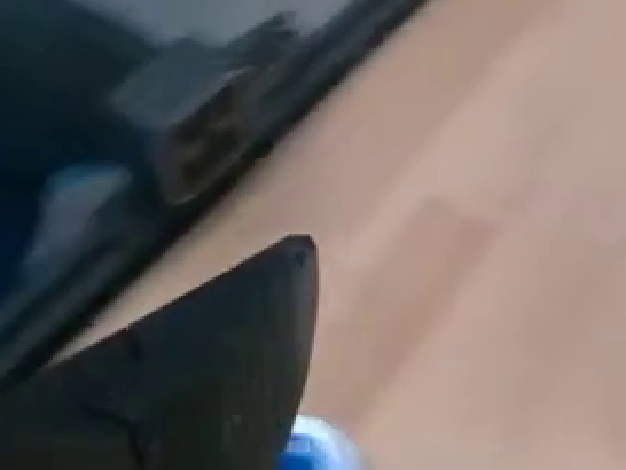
The scene depth at the spot at pixel column 507, row 136 is 0.321m.
Measured point to point, the spot at pixel column 170, row 367 and the spot at pixel column 475, row 423 are 0.203m apart.
From where the picture was taken, the spot at pixel column 377, row 466 is about 0.250m away.
